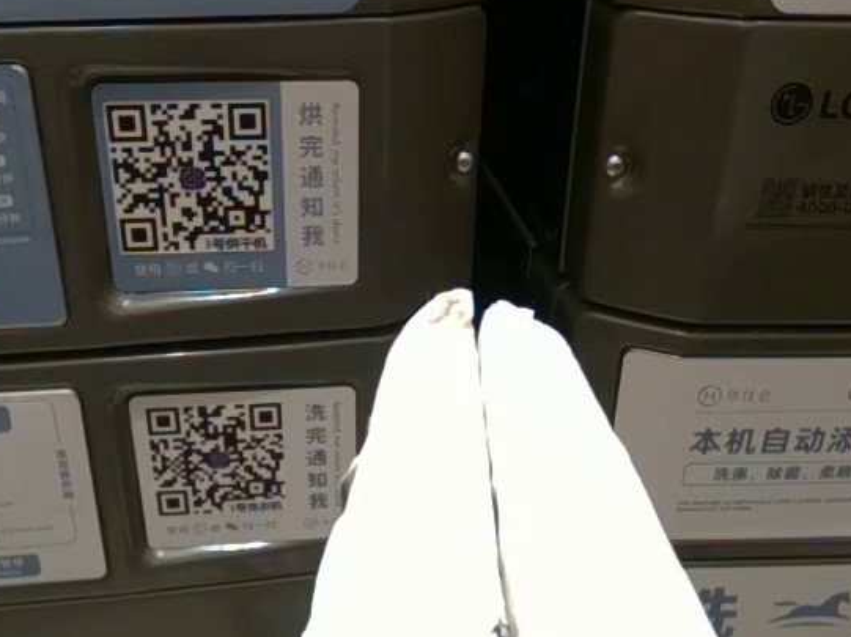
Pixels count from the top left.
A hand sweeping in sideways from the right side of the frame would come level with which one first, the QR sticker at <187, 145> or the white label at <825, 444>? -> the white label
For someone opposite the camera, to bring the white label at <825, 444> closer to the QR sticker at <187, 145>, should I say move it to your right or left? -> right
